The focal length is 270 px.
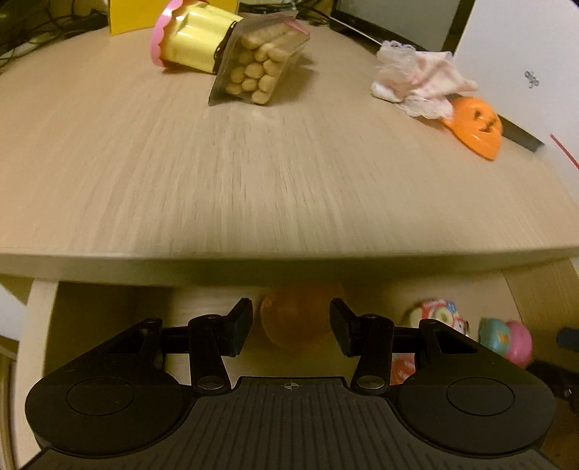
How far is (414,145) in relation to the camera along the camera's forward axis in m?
0.133

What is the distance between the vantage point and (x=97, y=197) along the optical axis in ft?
0.249

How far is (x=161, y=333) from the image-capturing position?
0.268 ft

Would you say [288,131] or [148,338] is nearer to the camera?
[148,338]

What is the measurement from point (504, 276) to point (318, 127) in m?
0.316

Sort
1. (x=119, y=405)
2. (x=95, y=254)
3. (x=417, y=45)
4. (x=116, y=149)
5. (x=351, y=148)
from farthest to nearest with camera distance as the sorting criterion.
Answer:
1. (x=417, y=45)
2. (x=351, y=148)
3. (x=116, y=149)
4. (x=95, y=254)
5. (x=119, y=405)

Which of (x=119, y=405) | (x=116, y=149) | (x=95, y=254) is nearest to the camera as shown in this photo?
(x=119, y=405)

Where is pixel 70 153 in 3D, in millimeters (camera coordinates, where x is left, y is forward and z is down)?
(101, 87, -39)

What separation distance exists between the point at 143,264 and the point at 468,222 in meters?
0.128

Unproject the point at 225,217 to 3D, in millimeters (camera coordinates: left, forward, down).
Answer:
(20, 81, -7)

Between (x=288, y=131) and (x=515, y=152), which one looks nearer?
(x=288, y=131)

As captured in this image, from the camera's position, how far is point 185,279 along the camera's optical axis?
7.6cm

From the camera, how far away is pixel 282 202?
0.291 feet

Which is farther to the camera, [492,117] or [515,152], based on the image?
[515,152]

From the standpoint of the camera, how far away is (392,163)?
0.116 metres

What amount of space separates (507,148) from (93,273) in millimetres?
321

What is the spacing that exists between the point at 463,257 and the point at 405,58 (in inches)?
5.19

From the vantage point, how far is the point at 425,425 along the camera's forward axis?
0.136 feet

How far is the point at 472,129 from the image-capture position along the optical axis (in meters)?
0.143

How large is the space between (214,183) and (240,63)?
6.5 cm

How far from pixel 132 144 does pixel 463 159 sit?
0.181 metres

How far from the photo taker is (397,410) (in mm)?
48

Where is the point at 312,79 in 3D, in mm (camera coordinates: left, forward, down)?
(-14, 162, -110)
